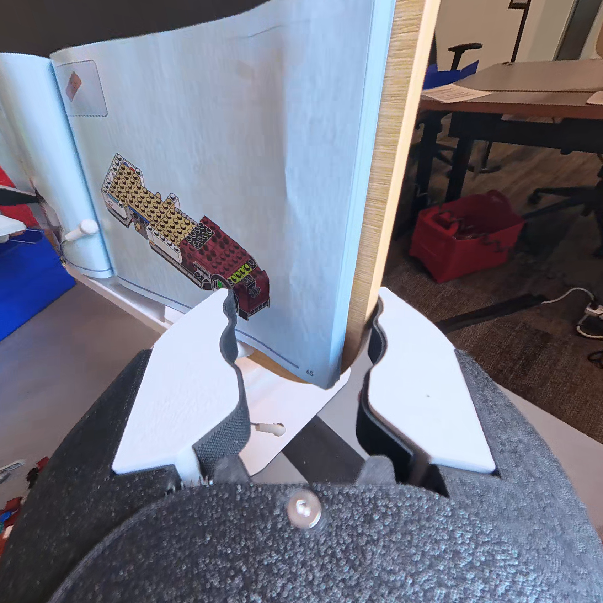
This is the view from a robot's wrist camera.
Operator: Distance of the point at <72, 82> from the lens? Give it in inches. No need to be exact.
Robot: about 6 inches
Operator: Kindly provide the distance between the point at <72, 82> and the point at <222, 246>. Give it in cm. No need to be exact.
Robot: about 12 centimetres
